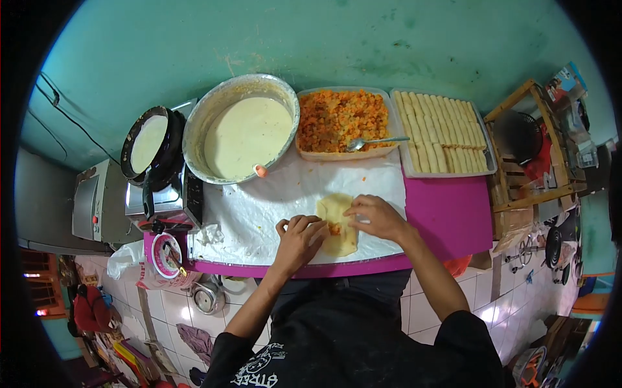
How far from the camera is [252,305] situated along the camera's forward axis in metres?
0.36

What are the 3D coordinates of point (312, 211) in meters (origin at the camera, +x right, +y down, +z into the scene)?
(-0.017, 0.037, 0.501)

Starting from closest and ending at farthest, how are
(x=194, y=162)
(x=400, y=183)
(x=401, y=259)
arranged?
(x=194, y=162)
(x=401, y=259)
(x=400, y=183)

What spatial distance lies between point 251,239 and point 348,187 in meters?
0.29

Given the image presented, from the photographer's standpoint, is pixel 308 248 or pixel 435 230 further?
pixel 435 230

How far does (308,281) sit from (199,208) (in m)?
0.36

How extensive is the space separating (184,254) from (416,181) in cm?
70.8

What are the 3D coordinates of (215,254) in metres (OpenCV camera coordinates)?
(-0.282, 0.158, 0.471)

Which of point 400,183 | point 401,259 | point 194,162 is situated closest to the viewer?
point 194,162

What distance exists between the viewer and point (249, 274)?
484 millimetres

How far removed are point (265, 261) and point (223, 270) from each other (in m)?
0.13

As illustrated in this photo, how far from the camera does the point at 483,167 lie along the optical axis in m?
0.50

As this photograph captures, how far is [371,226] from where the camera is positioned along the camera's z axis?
1.357 feet

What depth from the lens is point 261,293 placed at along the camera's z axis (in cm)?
37.4

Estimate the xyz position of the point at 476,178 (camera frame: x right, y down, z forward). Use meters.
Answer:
(0.519, -0.059, 0.507)

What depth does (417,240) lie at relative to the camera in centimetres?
36.7

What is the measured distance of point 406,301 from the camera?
1.03 metres

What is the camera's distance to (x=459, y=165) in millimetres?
502

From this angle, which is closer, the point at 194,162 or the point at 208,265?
the point at 194,162

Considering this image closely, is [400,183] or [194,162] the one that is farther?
[400,183]

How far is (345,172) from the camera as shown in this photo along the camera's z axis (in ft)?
1.70

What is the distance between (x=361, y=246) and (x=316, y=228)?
5.15 inches

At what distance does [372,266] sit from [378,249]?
4.9cm
